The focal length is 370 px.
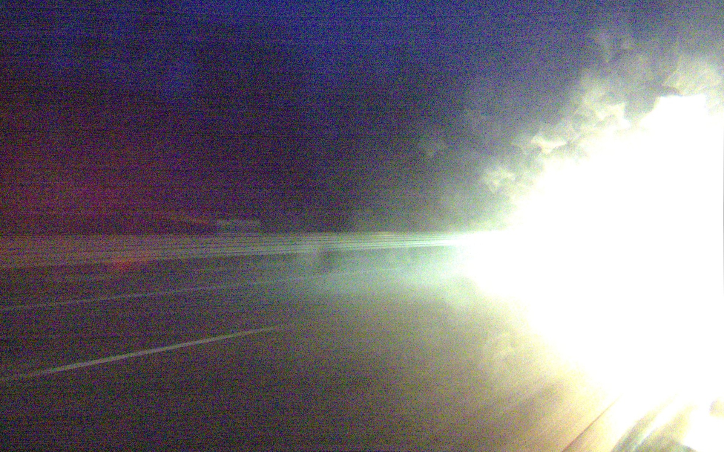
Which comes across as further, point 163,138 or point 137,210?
point 163,138

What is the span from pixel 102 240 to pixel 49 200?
26.5 ft

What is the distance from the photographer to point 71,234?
9627mm

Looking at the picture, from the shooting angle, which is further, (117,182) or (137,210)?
(117,182)

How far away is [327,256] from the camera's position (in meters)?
15.2

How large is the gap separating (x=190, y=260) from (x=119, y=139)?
1235cm

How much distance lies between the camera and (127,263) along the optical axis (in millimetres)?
10399

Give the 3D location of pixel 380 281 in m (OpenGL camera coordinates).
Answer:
(0.59, -1.46, -9.48)

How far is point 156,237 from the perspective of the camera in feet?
35.4

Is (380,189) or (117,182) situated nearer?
(117,182)

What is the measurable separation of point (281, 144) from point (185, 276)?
18.0 metres

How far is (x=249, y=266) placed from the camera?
12.6 m

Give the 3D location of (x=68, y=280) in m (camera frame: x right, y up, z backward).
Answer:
(-7.36, -1.44, -9.53)

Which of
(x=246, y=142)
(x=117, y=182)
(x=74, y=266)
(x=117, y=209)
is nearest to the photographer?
(x=74, y=266)

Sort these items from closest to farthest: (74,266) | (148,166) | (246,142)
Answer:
1. (74,266)
2. (148,166)
3. (246,142)

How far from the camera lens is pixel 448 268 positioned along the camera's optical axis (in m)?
12.2

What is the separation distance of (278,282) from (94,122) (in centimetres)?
1605

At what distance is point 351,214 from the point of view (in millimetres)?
26421

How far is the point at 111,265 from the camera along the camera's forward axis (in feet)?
33.4

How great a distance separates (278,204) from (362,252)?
8091 mm

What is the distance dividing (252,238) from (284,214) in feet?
28.8

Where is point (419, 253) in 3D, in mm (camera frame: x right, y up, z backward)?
(3054, -1495, -18413)

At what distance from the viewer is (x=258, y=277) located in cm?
985
